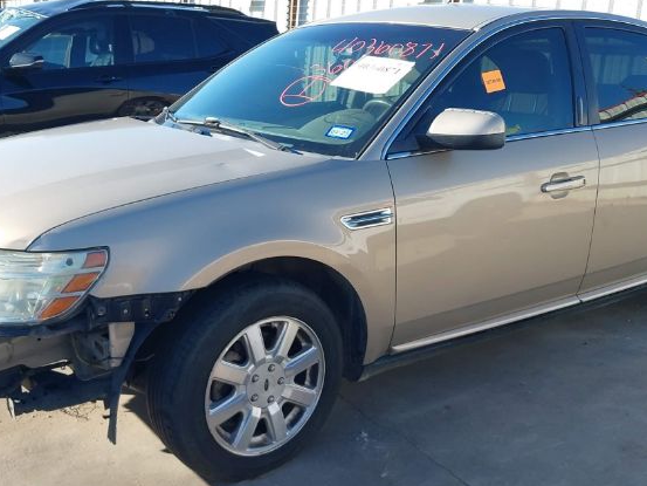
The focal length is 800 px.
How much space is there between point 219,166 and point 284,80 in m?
0.94

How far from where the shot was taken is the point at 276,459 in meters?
3.14

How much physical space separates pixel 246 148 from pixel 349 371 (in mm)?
1053

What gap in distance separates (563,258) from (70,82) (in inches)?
193

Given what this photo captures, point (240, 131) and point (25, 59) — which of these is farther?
point (25, 59)

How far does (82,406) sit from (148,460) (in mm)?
600

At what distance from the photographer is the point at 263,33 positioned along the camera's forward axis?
8.24m

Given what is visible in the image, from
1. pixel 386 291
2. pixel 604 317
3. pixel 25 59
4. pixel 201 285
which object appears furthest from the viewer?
pixel 25 59

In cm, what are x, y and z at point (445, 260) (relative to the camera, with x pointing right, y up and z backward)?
(52, -8, -342)

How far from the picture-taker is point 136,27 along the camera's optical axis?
7471 mm

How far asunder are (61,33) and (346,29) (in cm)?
401

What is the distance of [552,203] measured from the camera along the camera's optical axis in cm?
375

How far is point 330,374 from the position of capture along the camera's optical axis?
3.22 meters

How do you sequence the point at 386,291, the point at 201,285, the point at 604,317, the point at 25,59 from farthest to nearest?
the point at 25,59 → the point at 604,317 → the point at 386,291 → the point at 201,285

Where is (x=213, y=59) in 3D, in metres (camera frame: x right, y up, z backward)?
(-1.07, 1.78, -7.79)

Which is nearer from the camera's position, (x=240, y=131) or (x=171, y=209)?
(x=171, y=209)

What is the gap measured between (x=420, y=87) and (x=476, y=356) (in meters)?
1.63

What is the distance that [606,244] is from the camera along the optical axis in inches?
161

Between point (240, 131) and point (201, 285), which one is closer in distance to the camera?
point (201, 285)

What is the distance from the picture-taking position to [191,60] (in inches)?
302

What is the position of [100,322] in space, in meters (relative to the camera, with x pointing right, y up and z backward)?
(-0.73, -0.26, -2.61)

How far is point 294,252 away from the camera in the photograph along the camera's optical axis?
2.98m

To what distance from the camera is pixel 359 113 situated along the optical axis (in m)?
3.47
